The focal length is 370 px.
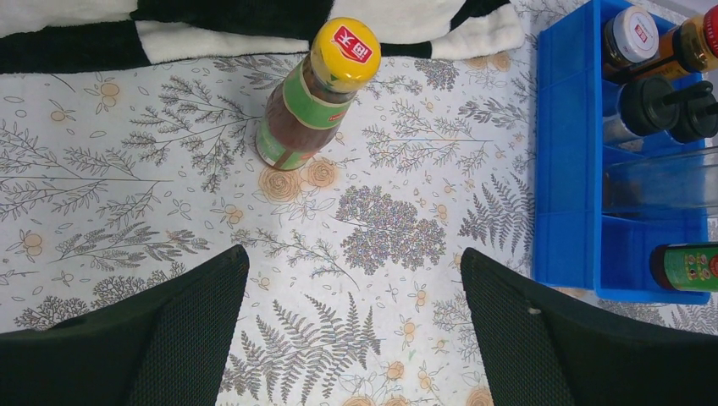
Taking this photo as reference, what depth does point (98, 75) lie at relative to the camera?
0.294 meters

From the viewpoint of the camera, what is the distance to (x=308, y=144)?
0.812 feet

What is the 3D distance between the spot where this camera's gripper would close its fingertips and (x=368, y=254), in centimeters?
22.0

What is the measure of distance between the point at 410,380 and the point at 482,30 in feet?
1.342

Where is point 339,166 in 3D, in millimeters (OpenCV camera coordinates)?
(-22, -41, 364)

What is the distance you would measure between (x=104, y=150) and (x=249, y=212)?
0.124 meters

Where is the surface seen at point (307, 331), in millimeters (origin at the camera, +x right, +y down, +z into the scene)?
(-49, 116, 338)

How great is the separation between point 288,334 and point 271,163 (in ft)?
0.510

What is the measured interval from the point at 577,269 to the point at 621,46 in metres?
0.252

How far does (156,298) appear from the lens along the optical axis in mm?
90

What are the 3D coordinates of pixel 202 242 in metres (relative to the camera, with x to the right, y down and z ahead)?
(-0.136, 0.030, 0.312)

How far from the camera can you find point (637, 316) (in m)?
0.507

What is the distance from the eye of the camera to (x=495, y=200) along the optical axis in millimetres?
433

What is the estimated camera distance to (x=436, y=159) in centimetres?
40.8

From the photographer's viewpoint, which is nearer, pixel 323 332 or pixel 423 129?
pixel 323 332

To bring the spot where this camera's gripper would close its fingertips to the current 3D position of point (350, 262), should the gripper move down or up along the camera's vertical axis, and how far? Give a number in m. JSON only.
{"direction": "down", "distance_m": 0.036}

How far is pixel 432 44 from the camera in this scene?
0.402 metres

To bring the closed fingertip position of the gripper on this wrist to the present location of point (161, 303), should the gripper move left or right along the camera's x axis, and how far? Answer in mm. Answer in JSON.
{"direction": "left", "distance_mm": 46}

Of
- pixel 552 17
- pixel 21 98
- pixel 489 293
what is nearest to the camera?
pixel 489 293

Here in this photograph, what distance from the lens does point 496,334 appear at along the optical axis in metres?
0.113

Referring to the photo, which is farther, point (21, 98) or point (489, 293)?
point (21, 98)

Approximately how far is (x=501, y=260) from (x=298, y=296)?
0.242 meters

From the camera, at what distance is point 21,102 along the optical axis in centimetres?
27.4

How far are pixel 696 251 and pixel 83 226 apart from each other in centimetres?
58.6

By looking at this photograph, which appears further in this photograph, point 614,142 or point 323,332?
point 614,142

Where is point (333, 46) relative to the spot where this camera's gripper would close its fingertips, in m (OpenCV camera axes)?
(-0.010, -0.093, 0.017)

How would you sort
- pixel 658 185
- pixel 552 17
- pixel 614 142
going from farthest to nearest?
pixel 552 17 > pixel 614 142 > pixel 658 185
